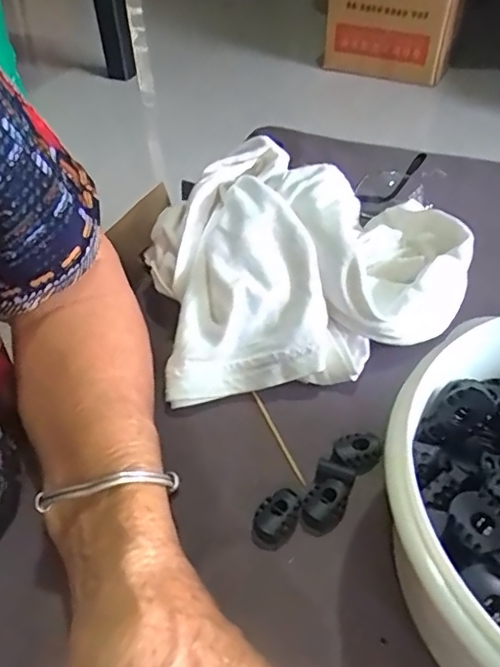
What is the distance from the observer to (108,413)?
22.7 centimetres

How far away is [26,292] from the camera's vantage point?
0.265 metres

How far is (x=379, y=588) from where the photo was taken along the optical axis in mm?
221

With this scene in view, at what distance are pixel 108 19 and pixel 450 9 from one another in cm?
114.0

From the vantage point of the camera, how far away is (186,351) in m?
0.287

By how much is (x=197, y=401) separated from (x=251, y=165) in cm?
15.6

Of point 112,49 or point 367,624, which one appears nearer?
point 367,624

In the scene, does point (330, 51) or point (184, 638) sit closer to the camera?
point (184, 638)

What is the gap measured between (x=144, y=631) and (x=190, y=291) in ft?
0.616

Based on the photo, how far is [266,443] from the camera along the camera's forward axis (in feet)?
0.913

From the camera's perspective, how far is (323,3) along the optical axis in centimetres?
212.7

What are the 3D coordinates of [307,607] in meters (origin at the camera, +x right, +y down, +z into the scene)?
(0.023, 0.111, 0.222)

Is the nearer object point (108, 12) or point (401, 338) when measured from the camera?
point (401, 338)

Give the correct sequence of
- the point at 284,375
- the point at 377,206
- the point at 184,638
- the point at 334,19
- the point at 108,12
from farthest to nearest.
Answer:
the point at 334,19 → the point at 108,12 → the point at 377,206 → the point at 284,375 → the point at 184,638

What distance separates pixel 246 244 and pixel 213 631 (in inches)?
7.70

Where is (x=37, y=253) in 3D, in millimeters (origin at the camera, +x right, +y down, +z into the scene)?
(-98, -37, 252)

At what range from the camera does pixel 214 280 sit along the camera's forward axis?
0.302 metres

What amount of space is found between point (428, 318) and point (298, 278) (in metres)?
0.077

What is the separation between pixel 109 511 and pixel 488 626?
4.93 inches

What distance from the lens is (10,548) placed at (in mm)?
243

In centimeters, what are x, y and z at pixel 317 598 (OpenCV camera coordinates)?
(2.8, 10.8, 22.3)

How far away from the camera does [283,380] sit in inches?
11.49

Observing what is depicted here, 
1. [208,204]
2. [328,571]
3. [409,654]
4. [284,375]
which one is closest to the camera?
[409,654]
